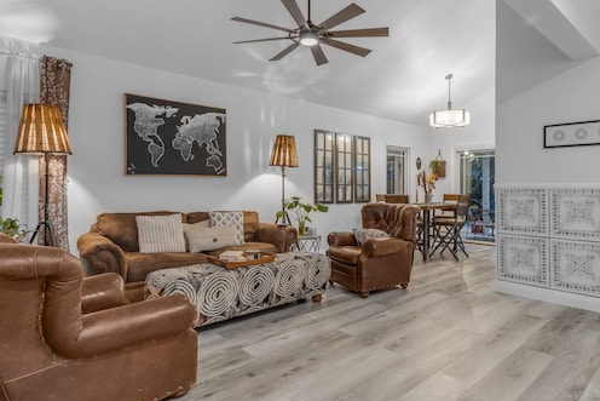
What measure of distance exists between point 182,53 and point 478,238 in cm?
639

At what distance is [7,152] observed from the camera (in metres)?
3.77

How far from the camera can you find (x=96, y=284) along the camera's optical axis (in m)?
2.35

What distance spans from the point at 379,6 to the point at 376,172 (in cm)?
355

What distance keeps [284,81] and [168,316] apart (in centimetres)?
413

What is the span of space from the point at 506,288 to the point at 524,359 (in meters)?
1.68

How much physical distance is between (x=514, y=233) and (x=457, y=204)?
1753 millimetres

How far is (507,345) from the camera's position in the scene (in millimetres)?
2589

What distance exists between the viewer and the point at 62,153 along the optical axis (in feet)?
11.3

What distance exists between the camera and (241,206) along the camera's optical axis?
536 centimetres

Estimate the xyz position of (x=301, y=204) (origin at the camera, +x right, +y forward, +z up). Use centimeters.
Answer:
(4, 571, -5)

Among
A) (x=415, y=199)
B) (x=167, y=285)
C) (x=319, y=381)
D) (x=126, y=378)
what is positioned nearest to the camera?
(x=126, y=378)

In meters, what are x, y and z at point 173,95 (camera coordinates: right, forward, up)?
(-1.56, 4.77, 1.32)

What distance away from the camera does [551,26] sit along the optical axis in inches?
108

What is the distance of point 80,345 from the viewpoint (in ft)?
5.51

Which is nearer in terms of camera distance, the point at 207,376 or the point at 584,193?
the point at 207,376

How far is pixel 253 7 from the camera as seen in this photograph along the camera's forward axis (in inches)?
152

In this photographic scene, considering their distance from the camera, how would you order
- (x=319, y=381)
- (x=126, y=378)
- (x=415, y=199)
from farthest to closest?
(x=415, y=199), (x=319, y=381), (x=126, y=378)

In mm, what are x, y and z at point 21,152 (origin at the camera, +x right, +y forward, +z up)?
(-2336, 3337, 413)

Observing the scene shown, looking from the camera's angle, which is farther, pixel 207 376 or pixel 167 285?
pixel 167 285

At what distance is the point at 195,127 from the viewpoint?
4.88 m

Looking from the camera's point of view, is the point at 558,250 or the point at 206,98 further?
the point at 206,98

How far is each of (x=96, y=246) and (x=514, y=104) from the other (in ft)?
14.3
